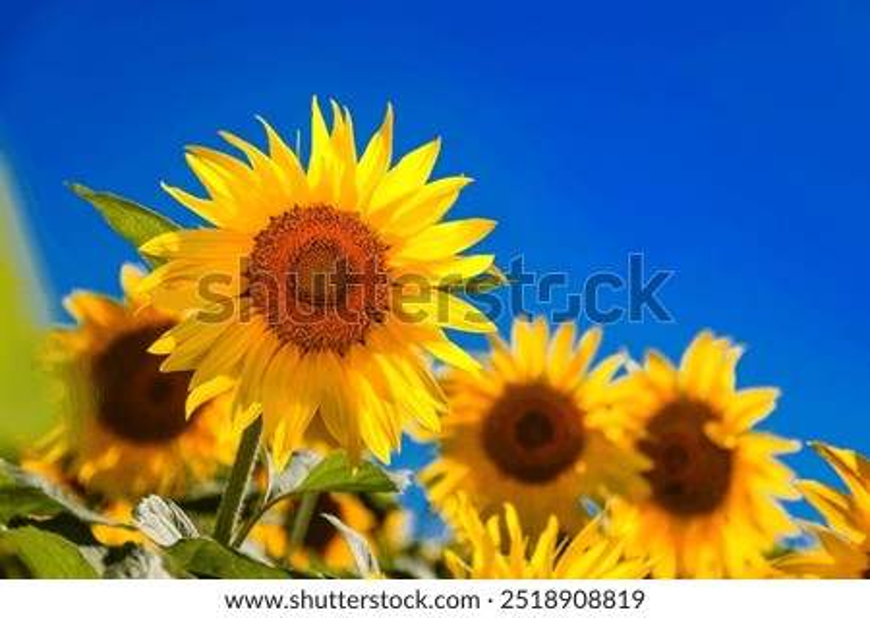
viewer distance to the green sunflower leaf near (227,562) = 93.5 centimetres.
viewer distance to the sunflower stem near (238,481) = 105.2 centimetres.
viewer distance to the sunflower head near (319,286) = 119.3 centimetres.
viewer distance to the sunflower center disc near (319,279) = 119.0 centimetres.
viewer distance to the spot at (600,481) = 140.4 centimetres.
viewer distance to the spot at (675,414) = 144.3 centimetres.
